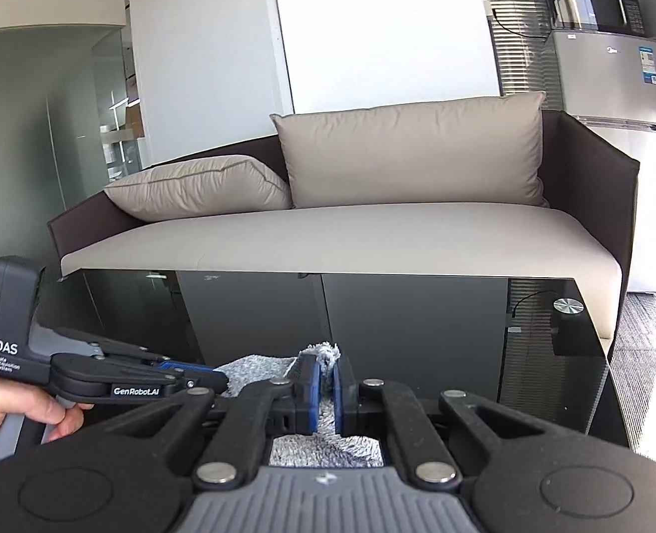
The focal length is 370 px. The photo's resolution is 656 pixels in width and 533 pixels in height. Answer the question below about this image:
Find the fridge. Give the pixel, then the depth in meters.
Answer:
[609,77], 0.911 meters

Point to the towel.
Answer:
(254, 364)

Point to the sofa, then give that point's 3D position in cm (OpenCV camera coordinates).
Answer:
[355, 242], at (6.1, -5.4, 83.1)

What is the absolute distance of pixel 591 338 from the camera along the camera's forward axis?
30.2 centimetres

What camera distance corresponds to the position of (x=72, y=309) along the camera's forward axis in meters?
0.627

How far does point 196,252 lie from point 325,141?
596mm

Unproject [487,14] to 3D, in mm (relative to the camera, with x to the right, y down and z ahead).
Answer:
(624, -997, 1113)

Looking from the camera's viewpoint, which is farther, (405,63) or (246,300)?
(405,63)

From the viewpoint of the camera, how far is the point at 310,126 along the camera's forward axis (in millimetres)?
1274

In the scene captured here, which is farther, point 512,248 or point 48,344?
point 512,248

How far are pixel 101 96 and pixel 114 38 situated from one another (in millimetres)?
687

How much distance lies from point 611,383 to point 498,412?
26.8 cm

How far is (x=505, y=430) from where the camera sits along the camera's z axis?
72 mm

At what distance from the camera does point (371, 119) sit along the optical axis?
118.0cm

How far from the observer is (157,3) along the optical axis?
1.616 meters

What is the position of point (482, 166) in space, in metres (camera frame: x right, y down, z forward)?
(0.481, -0.316, 1.059)

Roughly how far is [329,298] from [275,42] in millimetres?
1491

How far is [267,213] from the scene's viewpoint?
1307 millimetres

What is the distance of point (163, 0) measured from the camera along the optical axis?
1.595 meters

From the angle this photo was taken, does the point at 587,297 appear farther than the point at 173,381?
Yes
